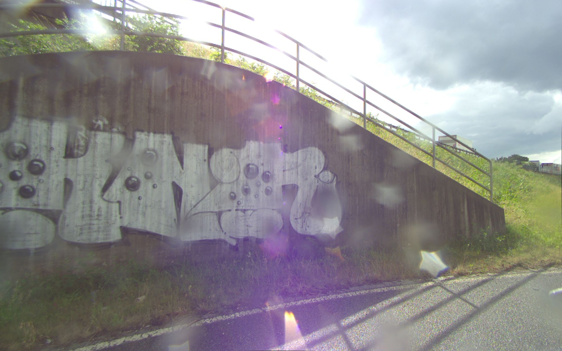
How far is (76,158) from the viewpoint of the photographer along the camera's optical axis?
449 cm

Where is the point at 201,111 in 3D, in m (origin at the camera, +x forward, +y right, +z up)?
(5.50, -1.56, 1.22)

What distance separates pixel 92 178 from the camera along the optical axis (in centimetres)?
457

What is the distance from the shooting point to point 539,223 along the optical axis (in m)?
9.52

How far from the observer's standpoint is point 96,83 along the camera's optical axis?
4.74m

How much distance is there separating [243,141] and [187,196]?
1.52m

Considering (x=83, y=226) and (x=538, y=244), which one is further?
(x=538, y=244)

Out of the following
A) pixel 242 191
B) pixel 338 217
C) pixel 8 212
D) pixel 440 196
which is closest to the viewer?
pixel 8 212

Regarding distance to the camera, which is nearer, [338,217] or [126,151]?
[126,151]

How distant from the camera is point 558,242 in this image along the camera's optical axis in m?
7.41

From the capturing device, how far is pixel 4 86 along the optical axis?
13.4ft

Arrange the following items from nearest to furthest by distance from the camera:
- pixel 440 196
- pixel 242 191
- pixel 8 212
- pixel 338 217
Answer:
1. pixel 8 212
2. pixel 242 191
3. pixel 338 217
4. pixel 440 196

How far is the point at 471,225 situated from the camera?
7.66 metres

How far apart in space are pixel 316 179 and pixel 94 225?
14.0 feet

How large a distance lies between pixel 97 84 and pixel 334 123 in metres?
4.67

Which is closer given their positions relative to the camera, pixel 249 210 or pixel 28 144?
pixel 28 144

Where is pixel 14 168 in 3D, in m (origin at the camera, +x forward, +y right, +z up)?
(4.10, -3.83, 0.12)

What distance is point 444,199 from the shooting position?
760cm

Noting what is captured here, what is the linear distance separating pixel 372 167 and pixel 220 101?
3861 millimetres

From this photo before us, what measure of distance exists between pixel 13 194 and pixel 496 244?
9049mm

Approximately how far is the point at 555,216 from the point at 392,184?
863 cm

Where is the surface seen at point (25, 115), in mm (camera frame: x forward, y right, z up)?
(4215, -3775, 871)

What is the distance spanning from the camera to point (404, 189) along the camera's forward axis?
7.27 meters
